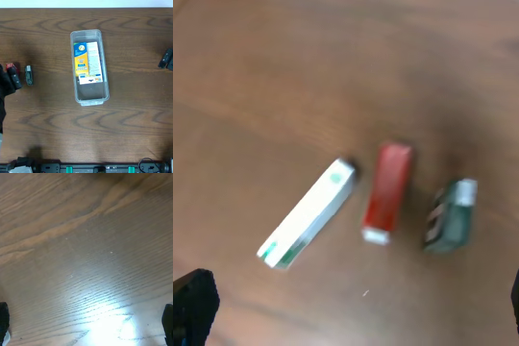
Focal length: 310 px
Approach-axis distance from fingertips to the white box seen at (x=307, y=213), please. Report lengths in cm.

19.4cm

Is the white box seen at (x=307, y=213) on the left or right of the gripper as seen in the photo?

Left

